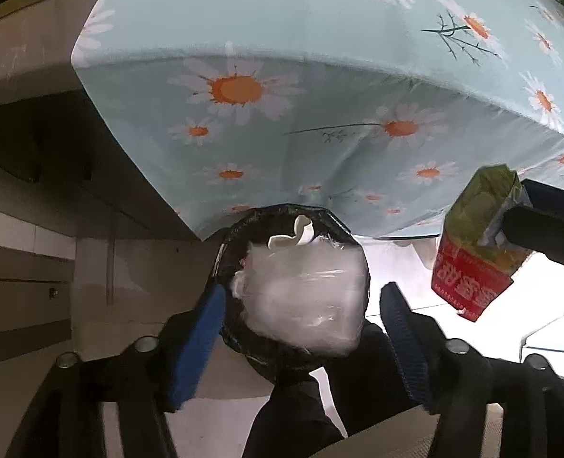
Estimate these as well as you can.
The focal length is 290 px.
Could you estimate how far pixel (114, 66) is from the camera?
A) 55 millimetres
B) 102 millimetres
B) 102 millimetres
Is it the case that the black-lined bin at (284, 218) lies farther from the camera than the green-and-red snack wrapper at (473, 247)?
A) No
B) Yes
B) Yes
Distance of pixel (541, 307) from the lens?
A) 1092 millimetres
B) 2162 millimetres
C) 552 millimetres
A) 1092 millimetres
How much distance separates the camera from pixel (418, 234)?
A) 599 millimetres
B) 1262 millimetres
A) 599 millimetres
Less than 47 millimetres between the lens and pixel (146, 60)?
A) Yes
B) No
B) No
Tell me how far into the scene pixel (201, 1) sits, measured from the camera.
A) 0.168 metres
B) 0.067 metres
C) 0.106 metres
C) 0.106 metres
